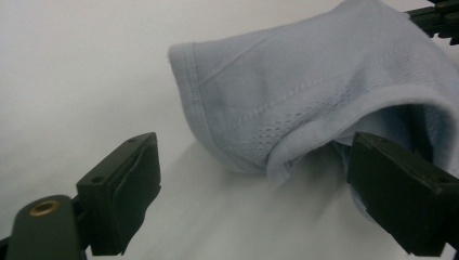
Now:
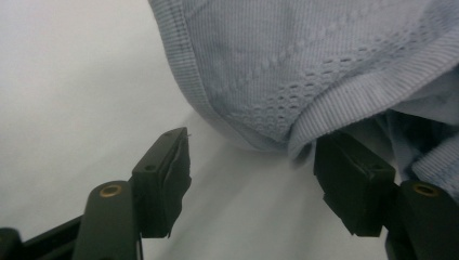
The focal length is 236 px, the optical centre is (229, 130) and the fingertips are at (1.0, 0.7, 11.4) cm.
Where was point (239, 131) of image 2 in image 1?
[232, 158]
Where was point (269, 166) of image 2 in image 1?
[253, 184]
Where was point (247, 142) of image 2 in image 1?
[237, 166]
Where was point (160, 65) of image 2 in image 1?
[167, 103]
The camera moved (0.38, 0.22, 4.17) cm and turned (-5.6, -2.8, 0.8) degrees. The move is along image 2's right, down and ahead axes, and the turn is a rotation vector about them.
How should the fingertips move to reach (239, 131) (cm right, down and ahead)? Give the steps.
In image 1: (232, 158)
Lens distortion: small
Corrected for the turn = (232, 158) rotated by (5.6, 2.8, -0.8) degrees = (244, 135)
Disparity in x = 244 - 239 = 5 px, too small to triangulate
Estimated depth ~ 11.2 cm
Right of the camera = (x - centre x) * depth / focal length = (239 - 229) * 11.2 / 236 = 0.5 cm
Down from the camera = (y - centre y) * depth / focal length = (131 - 130) * 11.2 / 236 = 0.0 cm
Offset = (right, down, depth) - fingertips = (0.5, 0.0, 11.2) - (1.0, 0.7, 11.4) = (-0.5, -0.7, -0.2) cm
Between the fingers? yes
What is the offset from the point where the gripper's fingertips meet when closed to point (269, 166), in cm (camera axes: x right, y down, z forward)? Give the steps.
In image 1: (253, 184)
Lens distortion: small
Corrected for the turn = (253, 184) rotated by (5.6, 2.8, -0.8) degrees = (265, 160)
Disparity in y = 160 - 166 = -6 px, too small to triangulate
Estimated depth ~ 14.5 cm
Right of the camera = (x - centre x) * depth / focal length = (269 - 229) * 14.5 / 236 = 2.5 cm
Down from the camera = (y - centre y) * depth / focal length = (166 - 130) * 14.5 / 236 = 2.2 cm
Offset = (right, down, depth) - fingertips = (2.5, 2.2, 14.5) - (1.0, 0.7, 11.4) = (1.5, 1.5, 3.1) cm
Between the fingers? no
